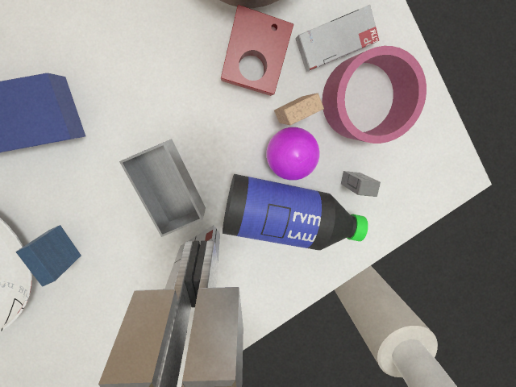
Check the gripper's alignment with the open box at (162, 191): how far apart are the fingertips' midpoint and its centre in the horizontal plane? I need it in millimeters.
61 millimeters
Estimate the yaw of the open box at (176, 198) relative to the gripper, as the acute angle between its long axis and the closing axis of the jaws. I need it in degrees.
70°
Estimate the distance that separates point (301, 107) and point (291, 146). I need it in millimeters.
38 millimeters
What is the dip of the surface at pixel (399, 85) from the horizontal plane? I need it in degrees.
90°
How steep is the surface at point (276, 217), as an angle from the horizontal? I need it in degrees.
9°
